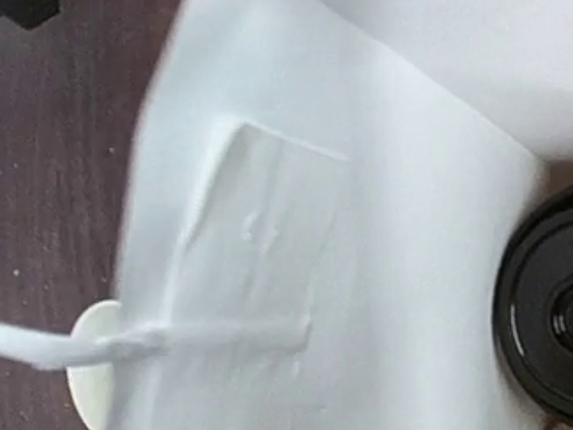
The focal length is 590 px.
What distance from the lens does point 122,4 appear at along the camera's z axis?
19.79 inches

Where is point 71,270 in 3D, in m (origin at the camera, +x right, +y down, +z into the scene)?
(-0.189, 0.047, 0.497)

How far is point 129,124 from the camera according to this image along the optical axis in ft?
1.56

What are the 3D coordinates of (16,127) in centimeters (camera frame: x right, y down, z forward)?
(-28.0, -8.9, 56.9)

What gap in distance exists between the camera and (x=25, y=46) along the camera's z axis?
582 mm

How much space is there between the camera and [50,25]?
562mm

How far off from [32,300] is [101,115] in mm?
184

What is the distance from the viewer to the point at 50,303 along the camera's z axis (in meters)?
0.51

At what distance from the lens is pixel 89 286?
483 mm

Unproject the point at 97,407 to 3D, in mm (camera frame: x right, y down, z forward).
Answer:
(-124, 121, 356)

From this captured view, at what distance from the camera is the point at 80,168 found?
50.4cm

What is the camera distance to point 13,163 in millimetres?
565

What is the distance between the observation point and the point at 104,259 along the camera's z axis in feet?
1.55

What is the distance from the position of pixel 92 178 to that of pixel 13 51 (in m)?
0.23
